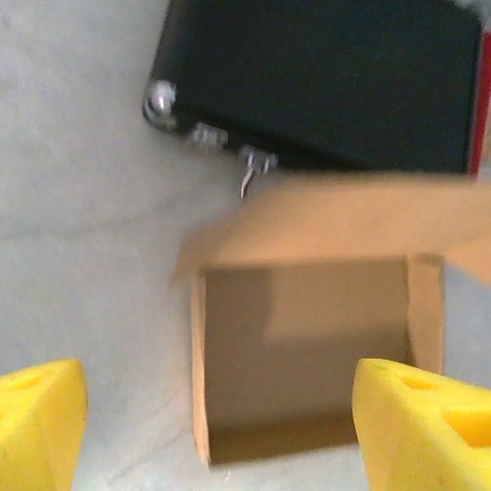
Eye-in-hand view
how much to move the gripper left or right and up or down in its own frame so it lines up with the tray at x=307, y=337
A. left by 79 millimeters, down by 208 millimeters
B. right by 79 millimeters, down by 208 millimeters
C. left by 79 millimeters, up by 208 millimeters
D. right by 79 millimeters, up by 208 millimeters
B
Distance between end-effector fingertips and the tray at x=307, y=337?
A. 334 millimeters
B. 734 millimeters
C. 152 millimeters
A
